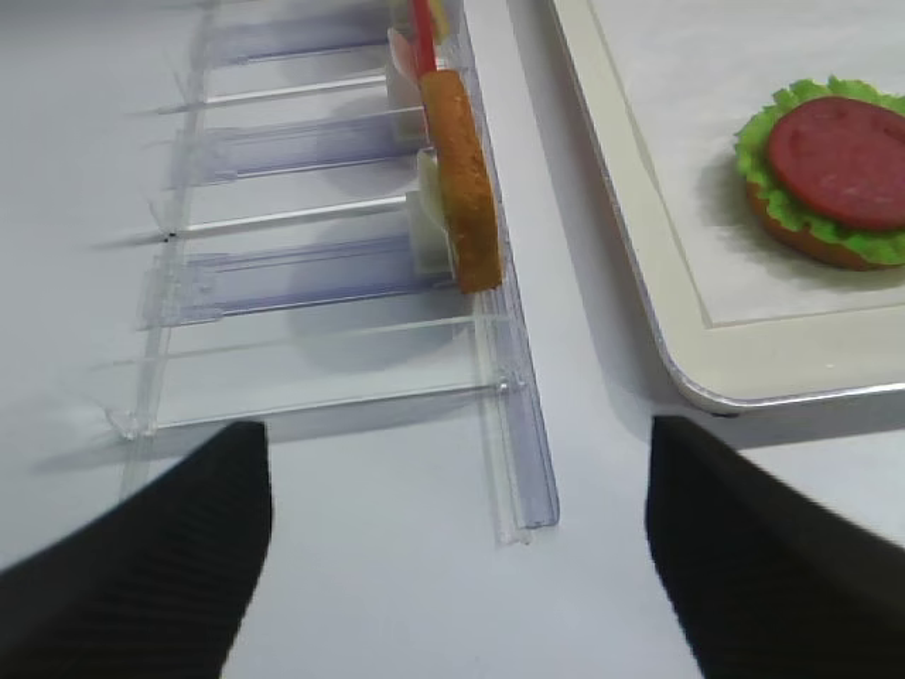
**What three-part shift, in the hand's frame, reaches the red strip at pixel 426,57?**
The arm brings its fingertips to the red strip at pixel 426,57 by translating the gripper 13 mm to the left, 59 mm up and 306 mm forward.

